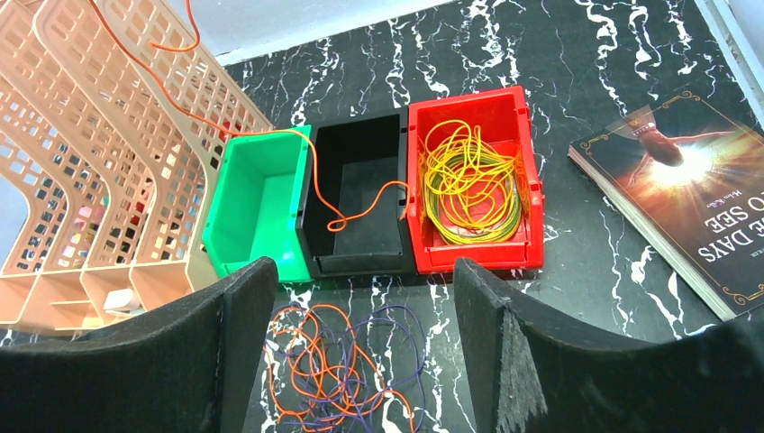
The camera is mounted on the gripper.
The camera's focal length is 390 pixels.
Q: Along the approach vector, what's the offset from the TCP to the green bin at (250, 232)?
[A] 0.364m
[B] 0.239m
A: [B] 0.239m
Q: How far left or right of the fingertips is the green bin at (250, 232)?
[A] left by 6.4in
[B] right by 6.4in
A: [A] left by 6.4in
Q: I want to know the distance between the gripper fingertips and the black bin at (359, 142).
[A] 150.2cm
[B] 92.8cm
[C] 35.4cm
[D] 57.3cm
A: [C] 35.4cm
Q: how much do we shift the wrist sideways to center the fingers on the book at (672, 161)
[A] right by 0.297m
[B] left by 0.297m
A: [A] right by 0.297m
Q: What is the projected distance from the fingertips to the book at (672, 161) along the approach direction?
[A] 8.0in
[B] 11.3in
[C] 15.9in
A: [A] 8.0in
